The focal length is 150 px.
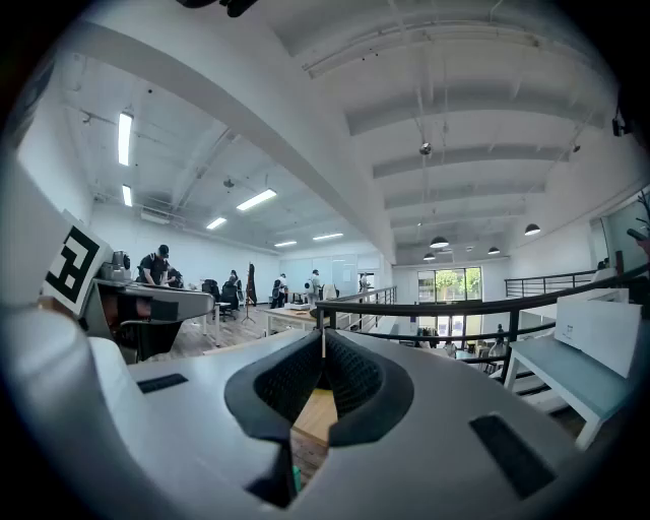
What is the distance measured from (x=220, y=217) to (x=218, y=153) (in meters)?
2.04

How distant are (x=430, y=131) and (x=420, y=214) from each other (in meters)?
3.23

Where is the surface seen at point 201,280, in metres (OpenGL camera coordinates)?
(-4.308, -0.855, -4.459)

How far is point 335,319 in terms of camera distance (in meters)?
1.25

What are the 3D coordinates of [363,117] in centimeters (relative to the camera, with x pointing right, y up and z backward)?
(60.5, 222.9, -191.6)

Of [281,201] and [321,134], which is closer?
[321,134]

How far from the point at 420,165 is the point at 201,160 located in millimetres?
4597

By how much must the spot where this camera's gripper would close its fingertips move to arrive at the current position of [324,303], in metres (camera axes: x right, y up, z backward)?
(0.000, -0.358, -1.201)

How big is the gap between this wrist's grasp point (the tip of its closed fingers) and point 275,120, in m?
1.28

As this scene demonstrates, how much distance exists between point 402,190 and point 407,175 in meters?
0.67

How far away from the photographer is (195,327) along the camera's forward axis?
9.233 feet

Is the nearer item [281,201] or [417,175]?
[417,175]

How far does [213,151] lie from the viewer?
212.6 cm

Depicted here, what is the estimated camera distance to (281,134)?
2.933ft

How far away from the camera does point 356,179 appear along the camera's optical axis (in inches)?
92.92

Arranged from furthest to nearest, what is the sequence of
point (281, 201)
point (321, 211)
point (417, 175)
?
point (321, 211)
point (281, 201)
point (417, 175)

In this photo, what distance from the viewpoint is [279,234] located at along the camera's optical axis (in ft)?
22.38

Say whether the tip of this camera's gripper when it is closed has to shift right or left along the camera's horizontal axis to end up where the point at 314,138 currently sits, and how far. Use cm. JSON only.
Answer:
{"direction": "left", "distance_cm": 9.8}

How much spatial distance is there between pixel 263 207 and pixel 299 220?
151.9 centimetres

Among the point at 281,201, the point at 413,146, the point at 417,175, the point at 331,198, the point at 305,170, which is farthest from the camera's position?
the point at 281,201

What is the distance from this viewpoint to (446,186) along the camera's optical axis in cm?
330.8

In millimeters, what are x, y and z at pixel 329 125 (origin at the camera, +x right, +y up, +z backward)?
(53, 1616, -1551)

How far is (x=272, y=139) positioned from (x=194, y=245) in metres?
5.48

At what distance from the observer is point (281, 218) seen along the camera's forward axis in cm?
569.3

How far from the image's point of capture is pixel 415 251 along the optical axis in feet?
19.48

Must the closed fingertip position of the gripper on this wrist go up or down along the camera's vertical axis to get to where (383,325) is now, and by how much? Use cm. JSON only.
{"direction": "down", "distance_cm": 167.6}

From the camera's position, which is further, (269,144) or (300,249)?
(300,249)
